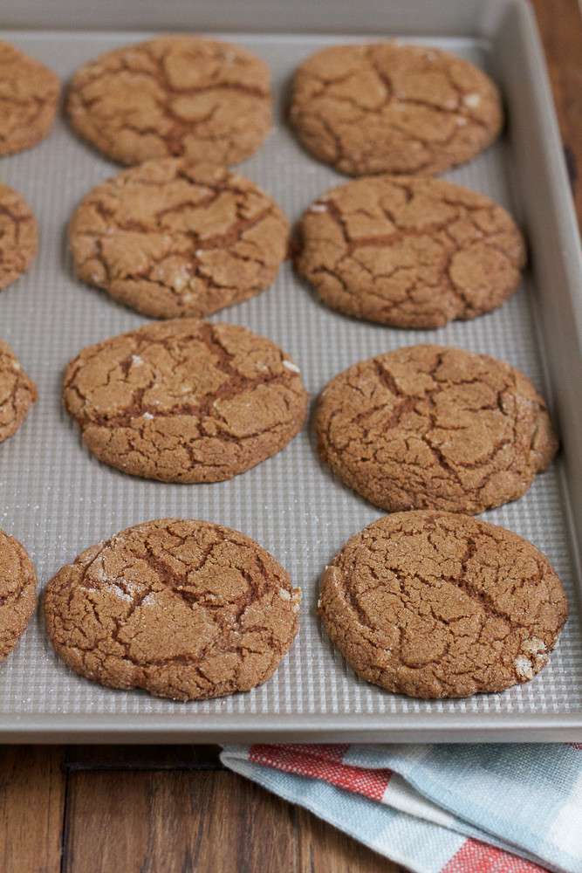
Is the surface at (144, 252) in front of the ginger cookie at pixel (173, 611), as seen from the camera? Answer in JSON. Answer: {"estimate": false}
In the actual world, the surface at (201, 356) is how far from the ginger cookie at pixel (173, 611), in m? Answer in JSON. Answer: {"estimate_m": 0.093}
What's the range from the camera to the surface at (201, 356), in m? Answer in JSON. Answer: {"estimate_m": 0.426}
Would you say the surface at (406, 636) sits under 0.2 metres away from the camera? Answer in JSON. Answer: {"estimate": false}
Distance of the surface at (203, 546) from the lens, in m? Answer in JSON. Answer: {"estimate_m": 0.393}
What's the 3D distance the surface at (406, 636) to the surface at (144, 252), in m? Answer in JSON. Answer: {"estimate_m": 0.168}
